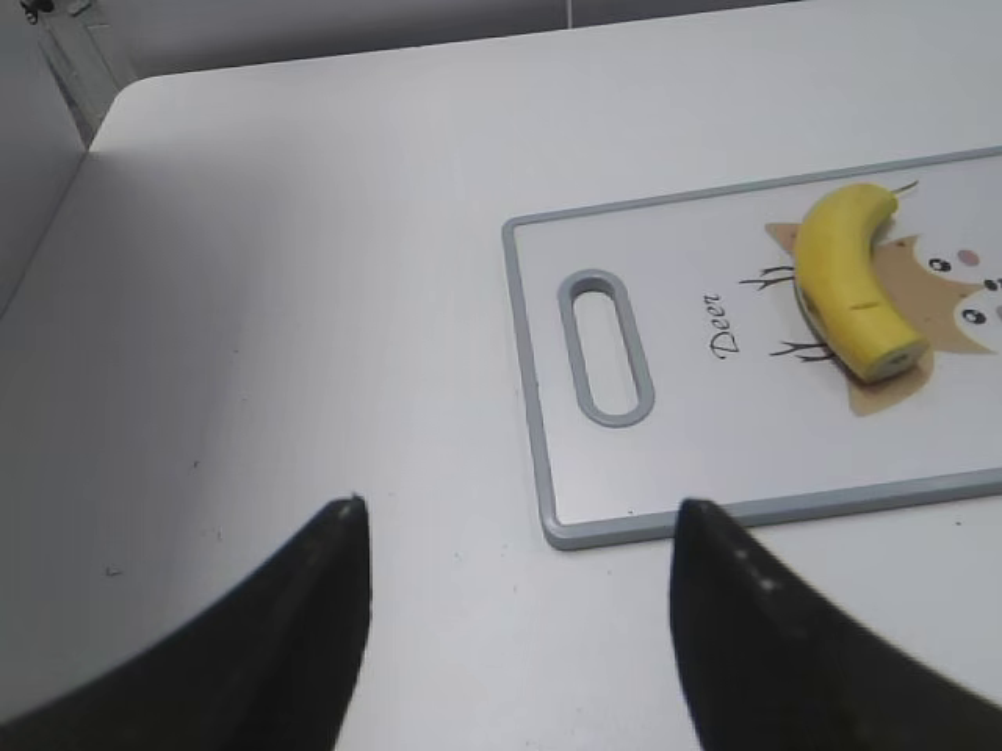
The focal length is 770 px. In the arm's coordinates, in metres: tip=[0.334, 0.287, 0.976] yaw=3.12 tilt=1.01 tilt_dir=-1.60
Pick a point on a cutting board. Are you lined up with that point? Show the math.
Cutting board: pixel (689, 479)
Where the gripper would land if lowered vertically: below the image
Error right in the image ≈ 0.086 m
Error up in the image ≈ 0.127 m
Image right, in the arm's axes = (cos(yaw), sin(yaw)) = (cos(3.12), sin(3.12)) = (-1.000, 0.022)
Image up, in the arm's axes = (-sin(yaw), cos(yaw)) = (-0.022, -1.000)
Move = error right × image right + error up × image up = 0.086 × (-1.000, 0.022) + 0.127 × (-0.022, -1.000) = (-0.089, -0.125) m
New position = tip + move = (0.334, 0.287) + (-0.089, -0.125) = (0.245, 0.162) m
Distance to move = √((-0.089)² + (-0.125)²) = 0.153 m
Lined up (within 0.02 m)? 0.153 ≥ 0.02, so no
